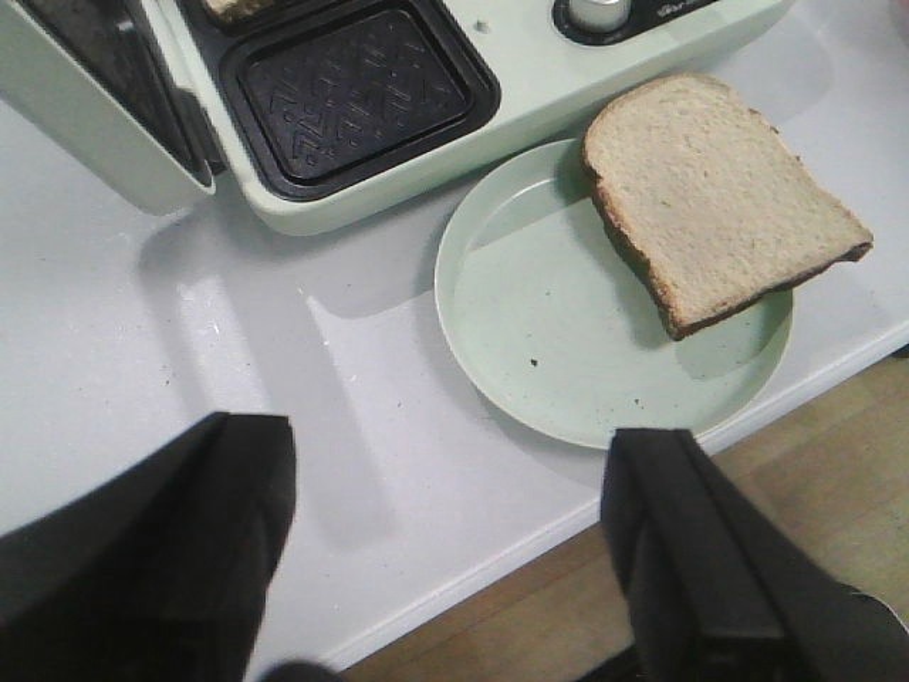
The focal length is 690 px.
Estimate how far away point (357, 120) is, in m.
0.379
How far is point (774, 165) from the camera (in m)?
0.370
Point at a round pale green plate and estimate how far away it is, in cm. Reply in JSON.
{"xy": [554, 327], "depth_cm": 37.4}
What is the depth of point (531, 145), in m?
0.416
